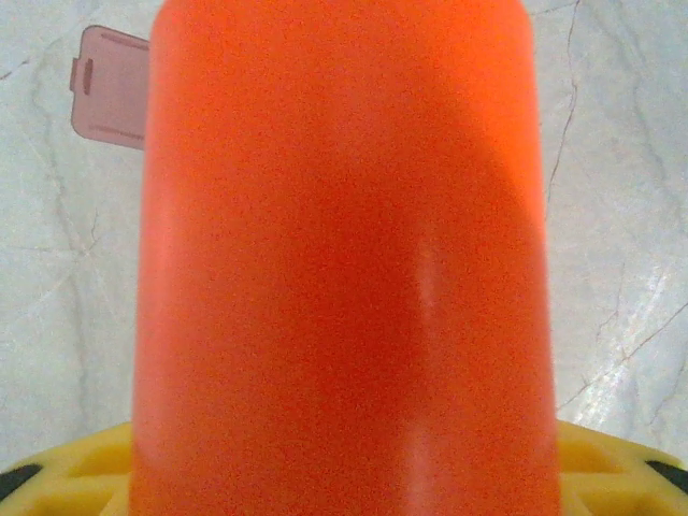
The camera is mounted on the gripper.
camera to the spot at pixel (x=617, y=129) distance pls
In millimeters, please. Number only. 132
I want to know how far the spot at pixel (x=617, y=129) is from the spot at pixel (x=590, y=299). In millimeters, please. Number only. 54
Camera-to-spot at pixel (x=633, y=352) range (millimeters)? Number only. 131
